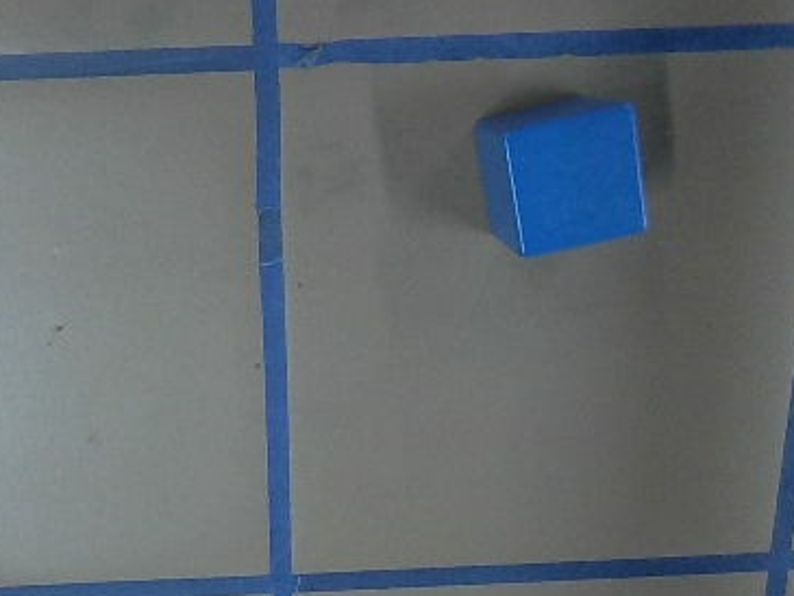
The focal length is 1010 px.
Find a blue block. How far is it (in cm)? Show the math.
Location: (560, 166)
Endpoints: (485, 188), (640, 162)
Size in the image = √((640 - 485)² + (188 - 162)²) = 157 px
Real size ≈ 5.9 cm
Depth = focal length · real size / size in the image = 1010 · 5.9 / 157 = 38.0 cm
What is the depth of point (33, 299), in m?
0.435
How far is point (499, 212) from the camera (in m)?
0.404
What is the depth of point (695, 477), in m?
0.467
